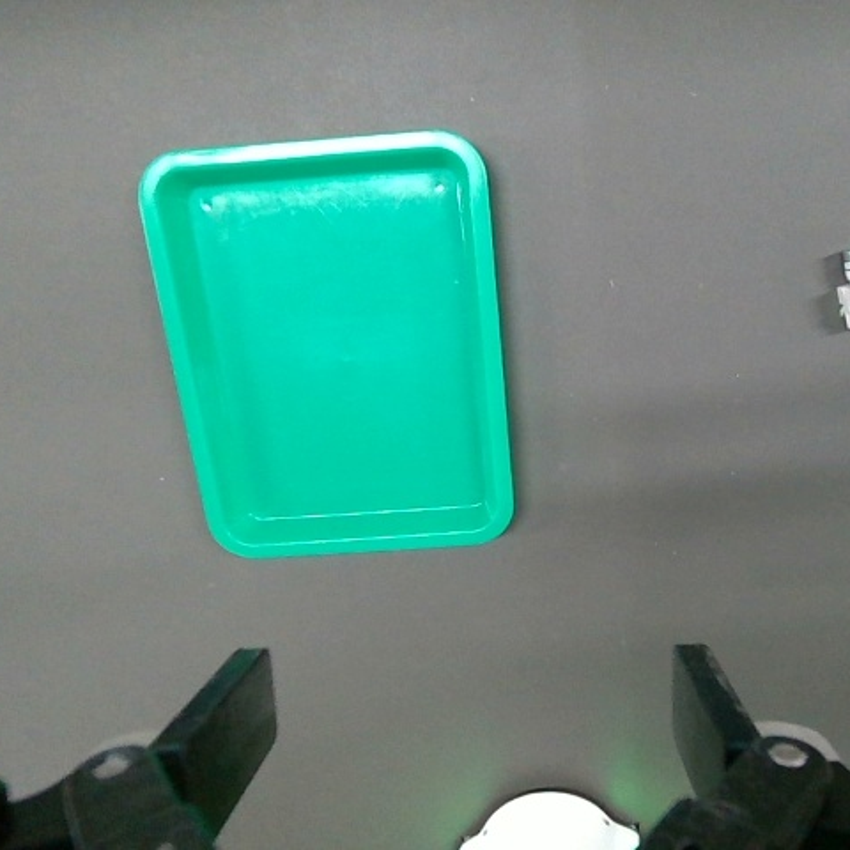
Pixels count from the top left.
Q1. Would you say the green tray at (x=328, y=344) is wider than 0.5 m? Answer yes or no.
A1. No

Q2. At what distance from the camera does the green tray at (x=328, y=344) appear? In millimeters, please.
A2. Approx. 570 mm

